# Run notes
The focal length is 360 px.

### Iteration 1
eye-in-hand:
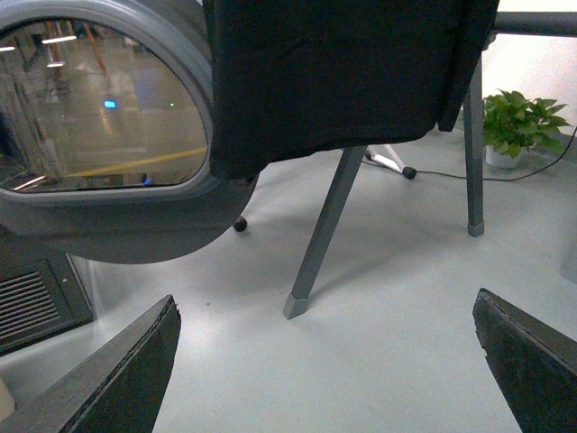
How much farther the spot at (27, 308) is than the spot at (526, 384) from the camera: 69.2 cm.

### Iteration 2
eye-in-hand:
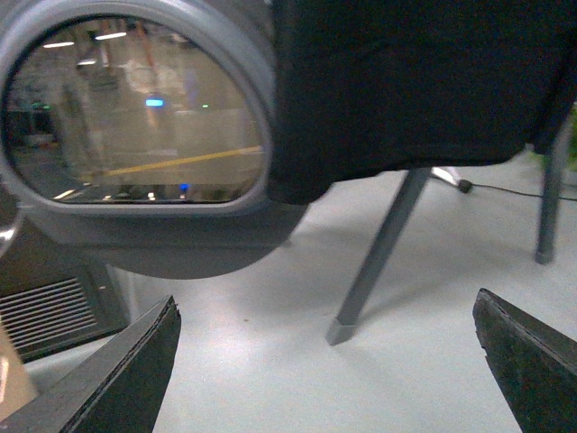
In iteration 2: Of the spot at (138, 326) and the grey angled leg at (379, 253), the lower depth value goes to the spot at (138, 326).
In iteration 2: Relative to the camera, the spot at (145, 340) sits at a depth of 8.0 cm.
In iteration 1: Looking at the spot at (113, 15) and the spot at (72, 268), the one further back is the spot at (72, 268).
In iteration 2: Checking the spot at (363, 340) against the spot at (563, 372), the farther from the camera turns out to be the spot at (363, 340).
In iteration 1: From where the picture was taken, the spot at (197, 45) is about 40.8 cm away.
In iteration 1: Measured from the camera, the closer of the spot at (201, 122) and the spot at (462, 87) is the spot at (201, 122).
